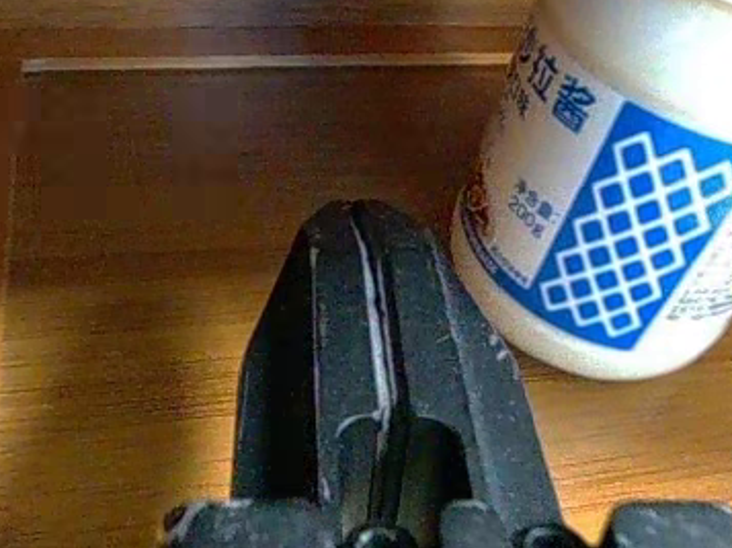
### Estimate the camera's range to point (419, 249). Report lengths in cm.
8.9 centimetres

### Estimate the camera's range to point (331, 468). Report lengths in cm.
6.7 centimetres

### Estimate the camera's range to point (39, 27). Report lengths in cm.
21.1 centimetres

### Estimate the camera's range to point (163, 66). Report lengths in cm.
21.5 centimetres

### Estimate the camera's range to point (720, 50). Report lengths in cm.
11.6 centimetres

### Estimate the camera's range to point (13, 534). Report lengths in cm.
12.7 centimetres

